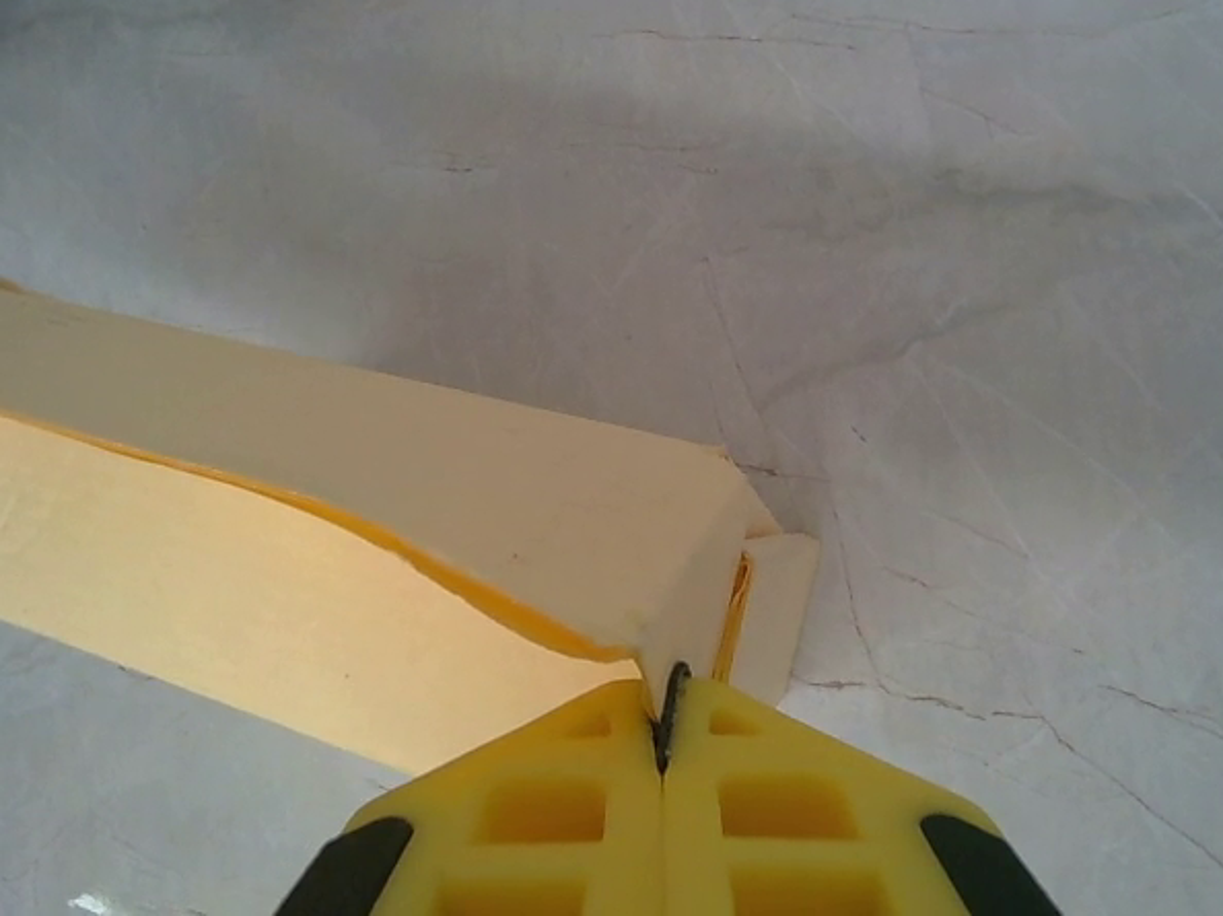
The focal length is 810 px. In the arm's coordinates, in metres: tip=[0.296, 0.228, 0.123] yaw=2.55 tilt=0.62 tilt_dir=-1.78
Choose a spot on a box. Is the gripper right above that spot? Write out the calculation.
Box: at (412, 484)
Where the gripper would land: (777, 612)
Error right in the image: about -0.036 m
Error up in the image: about 0.029 m
Image right, in the arm's axes = (cos(yaw), sin(yaw)) = (cos(2.55), sin(2.55)) = (-0.830, 0.558)
Image up, in the arm's axes = (-sin(yaw), cos(yaw)) = (-0.558, -0.830)
Move = error right * image right + error up * image up = -0.036 * (-0.830, 0.558) + 0.029 * (-0.558, -0.830) = (0.014, -0.044) m
Goal = tip + move = (0.296, 0.228) + (0.014, -0.044) = (0.310, 0.184) m
Distance to move = sqrt(0.014^2 + (-0.044)^2) = 0.046 m
Lined up (within 0.02 m)? 0.046 >= 0.02, so no
